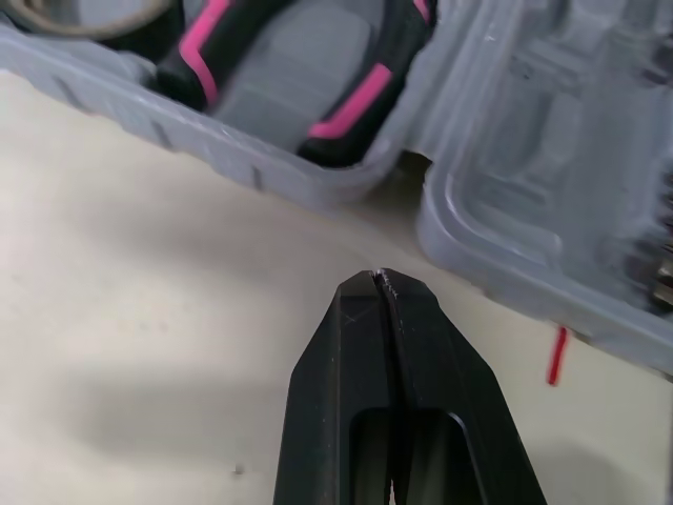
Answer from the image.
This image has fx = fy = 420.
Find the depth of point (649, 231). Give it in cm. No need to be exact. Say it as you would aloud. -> Eleven centimetres
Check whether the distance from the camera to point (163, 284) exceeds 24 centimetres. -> No
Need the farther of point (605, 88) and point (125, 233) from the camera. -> Point (605, 88)
